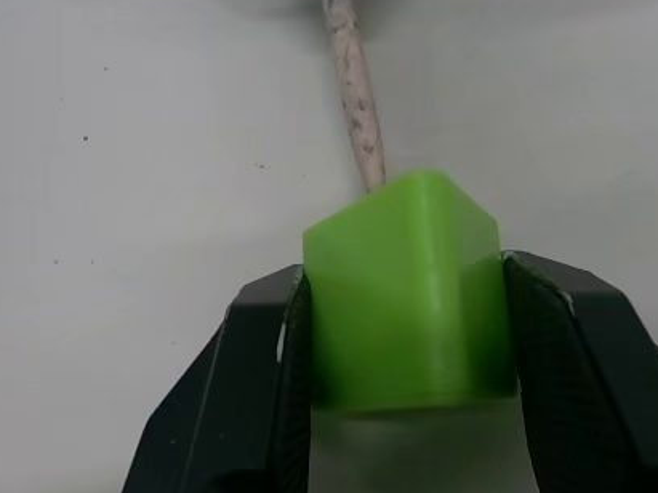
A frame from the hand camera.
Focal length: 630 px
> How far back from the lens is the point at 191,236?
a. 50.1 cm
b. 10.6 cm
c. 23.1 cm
b. 10.6 cm
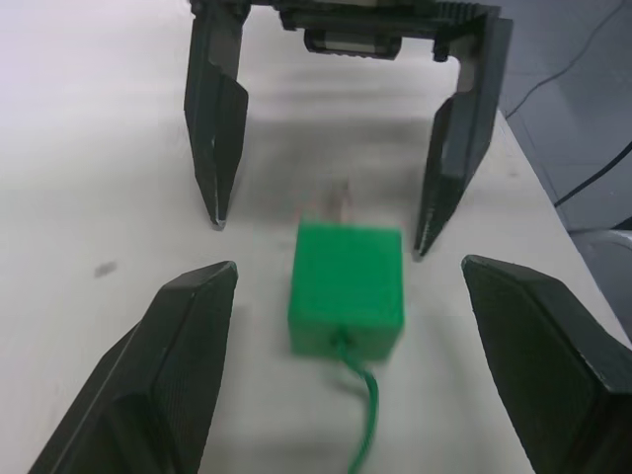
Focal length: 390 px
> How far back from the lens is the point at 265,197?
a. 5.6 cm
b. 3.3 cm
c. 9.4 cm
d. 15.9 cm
d. 15.9 cm
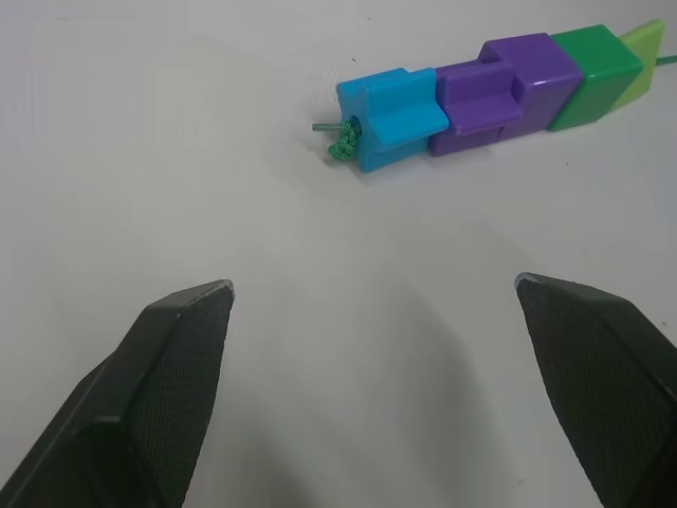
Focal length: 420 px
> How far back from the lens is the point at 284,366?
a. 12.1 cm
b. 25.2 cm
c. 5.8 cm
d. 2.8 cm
a. 12.1 cm
